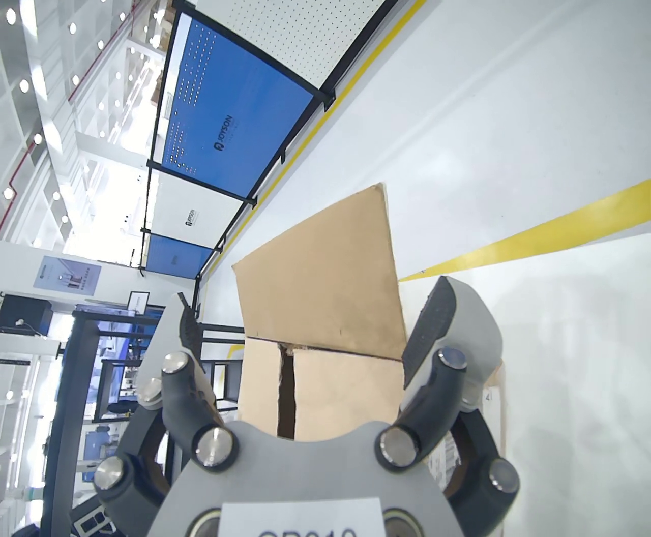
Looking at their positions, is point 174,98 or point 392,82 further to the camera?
point 174,98

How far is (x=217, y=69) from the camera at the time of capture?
5.528 ft

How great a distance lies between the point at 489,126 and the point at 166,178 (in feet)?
9.510

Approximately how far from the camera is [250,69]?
1696 mm

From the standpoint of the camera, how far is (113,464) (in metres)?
0.060

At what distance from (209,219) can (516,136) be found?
10.754ft

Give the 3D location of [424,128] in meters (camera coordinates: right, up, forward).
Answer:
(0.529, 0.661, 1.118)

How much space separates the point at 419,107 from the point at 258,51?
1215 millimetres

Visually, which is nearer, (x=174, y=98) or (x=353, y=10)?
(x=353, y=10)

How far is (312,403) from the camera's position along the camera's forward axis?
8.63 inches

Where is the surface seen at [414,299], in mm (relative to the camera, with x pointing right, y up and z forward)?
(136, -44, 330)

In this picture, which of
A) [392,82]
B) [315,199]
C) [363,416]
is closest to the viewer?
[363,416]

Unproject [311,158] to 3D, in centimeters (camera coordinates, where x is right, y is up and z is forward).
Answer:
(-2.1, 91.8, 205.1)

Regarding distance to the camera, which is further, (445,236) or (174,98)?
(174,98)

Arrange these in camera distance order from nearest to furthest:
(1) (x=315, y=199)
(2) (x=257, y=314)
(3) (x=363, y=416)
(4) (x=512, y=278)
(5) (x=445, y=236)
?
(3) (x=363, y=416) < (4) (x=512, y=278) < (2) (x=257, y=314) < (5) (x=445, y=236) < (1) (x=315, y=199)

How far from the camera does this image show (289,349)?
289mm

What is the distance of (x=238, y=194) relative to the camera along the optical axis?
2896mm

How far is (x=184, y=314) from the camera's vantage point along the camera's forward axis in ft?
0.324

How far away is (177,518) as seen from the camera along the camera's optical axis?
47mm

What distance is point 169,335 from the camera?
0.090 m

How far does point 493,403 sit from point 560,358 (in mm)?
76

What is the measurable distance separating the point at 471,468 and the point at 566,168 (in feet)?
3.160

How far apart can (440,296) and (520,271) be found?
0.220m
